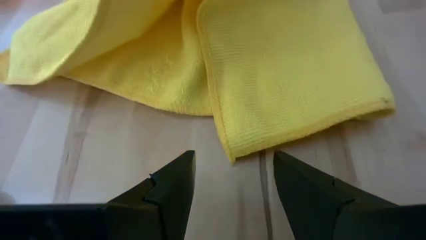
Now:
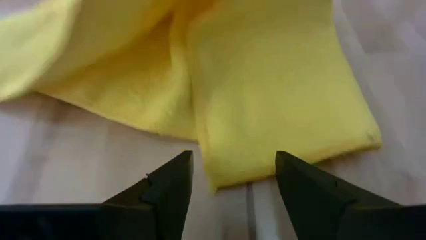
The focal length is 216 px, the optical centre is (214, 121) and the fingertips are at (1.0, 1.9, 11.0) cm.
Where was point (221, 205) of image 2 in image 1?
[239, 174]
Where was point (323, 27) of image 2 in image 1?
out of view
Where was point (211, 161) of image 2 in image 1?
[227, 134]
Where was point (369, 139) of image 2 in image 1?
[382, 103]
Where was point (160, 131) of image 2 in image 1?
[177, 110]
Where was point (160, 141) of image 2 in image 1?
[179, 118]
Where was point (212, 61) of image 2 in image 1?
[223, 40]
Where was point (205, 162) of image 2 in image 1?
[222, 136]
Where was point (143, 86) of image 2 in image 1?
[159, 68]
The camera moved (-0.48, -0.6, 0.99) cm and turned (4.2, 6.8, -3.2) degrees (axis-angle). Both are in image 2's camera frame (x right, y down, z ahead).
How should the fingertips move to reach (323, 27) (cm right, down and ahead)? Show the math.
Match in image 1: out of view, so can't triangulate
Estimated depth ~ 15.0 cm
Right of the camera = (x - centre x) * depth / focal length = (323 - 214) * 15.0 / 216 = 7.6 cm
Down from the camera = (y - centre y) * depth / focal length = (27 - 121) * 15.0 / 216 = -6.5 cm
Offset = (right, down, depth) - fingertips = (7.6, -6.5, 15.0) - (1.0, 1.9, 11.0) = (6.6, -8.4, 4.0) cm
Would closing now pinch that exact spot? no
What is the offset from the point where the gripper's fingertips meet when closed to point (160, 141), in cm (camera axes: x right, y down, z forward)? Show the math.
Match in image 1: (179, 118)
Lens distortion: small, but there's too little parallax to triangulate reliably
Estimated depth ~ 12.9 cm
Right of the camera = (x - centre x) * depth / focal length = (160 - 214) * 12.9 / 216 = -3.2 cm
Down from the camera = (y - centre y) * depth / focal length = (141 - 121) * 12.9 / 216 = 1.2 cm
Offset = (right, down, depth) - fingertips = (-3.2, 1.2, 12.9) - (1.0, 1.9, 11.0) = (-4.2, -0.7, 1.9) cm
Would closing now pinch that exact spot? no
